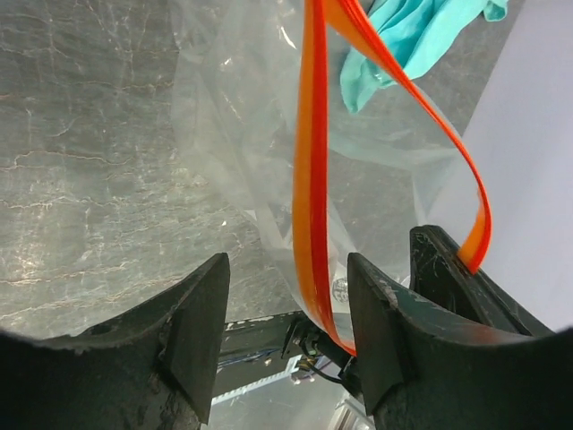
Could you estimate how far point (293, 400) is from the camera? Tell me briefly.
Somewhere near 65 centimetres.
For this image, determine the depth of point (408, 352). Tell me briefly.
It's about 7 centimetres away.
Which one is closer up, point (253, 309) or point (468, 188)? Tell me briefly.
Point (253, 309) is the nearer one.
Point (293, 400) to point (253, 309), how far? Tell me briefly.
~31 centimetres
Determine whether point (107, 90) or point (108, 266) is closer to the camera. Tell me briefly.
Point (107, 90) is closer to the camera.
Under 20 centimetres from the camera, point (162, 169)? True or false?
false
